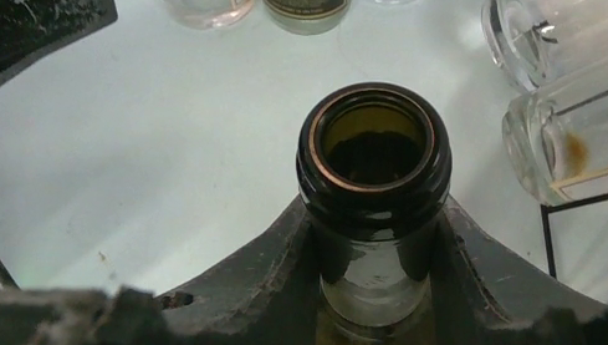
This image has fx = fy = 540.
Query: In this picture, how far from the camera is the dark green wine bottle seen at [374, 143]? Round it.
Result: 12 centimeters.
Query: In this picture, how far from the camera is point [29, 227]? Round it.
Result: 42 centimeters.
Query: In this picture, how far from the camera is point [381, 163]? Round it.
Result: 12 centimeters.
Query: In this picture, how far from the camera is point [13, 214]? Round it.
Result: 42 centimeters.
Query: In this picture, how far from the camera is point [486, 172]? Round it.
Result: 42 centimeters.
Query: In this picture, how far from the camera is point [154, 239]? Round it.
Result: 41 centimeters.
